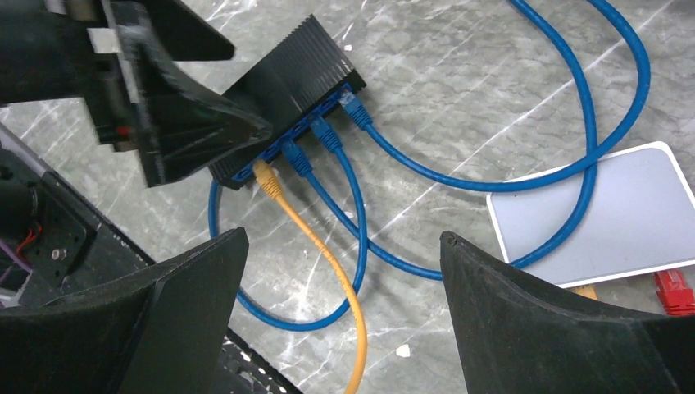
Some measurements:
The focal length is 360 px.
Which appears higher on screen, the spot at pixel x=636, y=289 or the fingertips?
the fingertips
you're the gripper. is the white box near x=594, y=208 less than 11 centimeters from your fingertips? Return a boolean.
false
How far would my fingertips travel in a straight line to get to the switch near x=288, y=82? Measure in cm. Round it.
17 centimeters
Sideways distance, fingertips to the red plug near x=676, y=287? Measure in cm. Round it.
18 centimeters right
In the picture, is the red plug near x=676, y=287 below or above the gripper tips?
below
